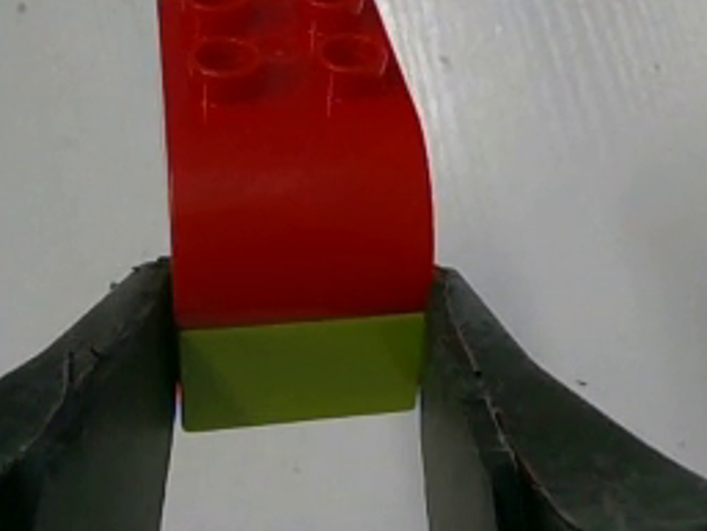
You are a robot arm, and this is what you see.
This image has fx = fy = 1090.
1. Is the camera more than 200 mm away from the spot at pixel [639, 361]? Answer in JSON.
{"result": true}
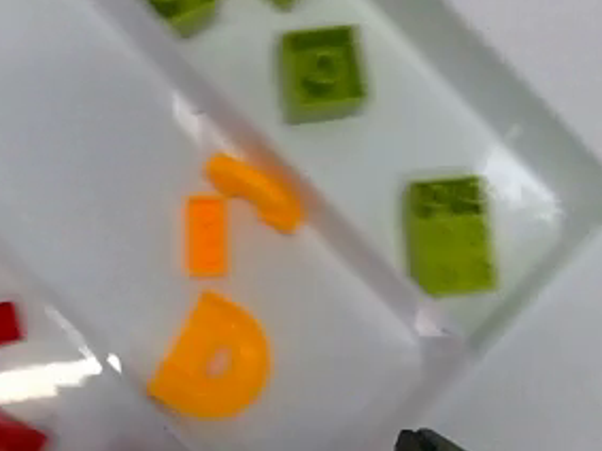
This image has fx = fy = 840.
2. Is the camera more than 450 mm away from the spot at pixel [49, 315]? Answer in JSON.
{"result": false}
